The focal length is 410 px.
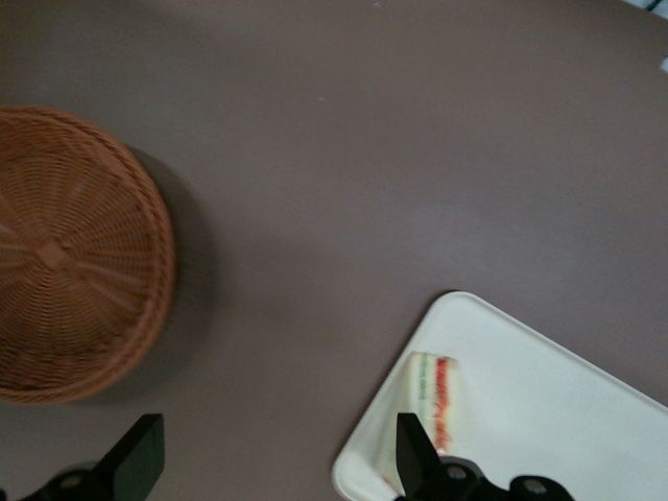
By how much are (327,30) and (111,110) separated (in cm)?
24.6

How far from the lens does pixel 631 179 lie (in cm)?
42.1

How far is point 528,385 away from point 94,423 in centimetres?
48.4

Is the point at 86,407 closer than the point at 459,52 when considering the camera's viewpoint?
No

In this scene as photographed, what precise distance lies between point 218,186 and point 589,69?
406 millimetres

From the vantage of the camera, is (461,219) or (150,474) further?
(461,219)

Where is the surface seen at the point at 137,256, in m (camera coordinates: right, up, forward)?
(-0.211, -0.001, 0.427)

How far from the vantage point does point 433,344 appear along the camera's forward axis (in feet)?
1.43

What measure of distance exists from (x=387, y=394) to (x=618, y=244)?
0.29m

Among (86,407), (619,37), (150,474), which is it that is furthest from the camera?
(86,407)

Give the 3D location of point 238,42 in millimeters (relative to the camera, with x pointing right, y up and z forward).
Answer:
(-104, 225, 425)

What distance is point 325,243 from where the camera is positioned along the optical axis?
0.44 m

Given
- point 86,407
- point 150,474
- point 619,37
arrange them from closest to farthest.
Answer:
1. point 150,474
2. point 619,37
3. point 86,407

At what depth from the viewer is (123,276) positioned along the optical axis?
42.8 cm

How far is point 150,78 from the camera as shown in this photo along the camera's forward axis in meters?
0.43

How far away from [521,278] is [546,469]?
0.21 meters

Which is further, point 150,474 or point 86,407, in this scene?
point 86,407

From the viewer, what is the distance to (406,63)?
0.42 meters

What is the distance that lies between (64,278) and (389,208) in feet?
1.16

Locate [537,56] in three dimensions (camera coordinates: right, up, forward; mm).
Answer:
(208, 206, 417)

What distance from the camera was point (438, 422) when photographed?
0.39 meters

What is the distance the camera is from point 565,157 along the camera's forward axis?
1.385ft

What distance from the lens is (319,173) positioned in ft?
1.41
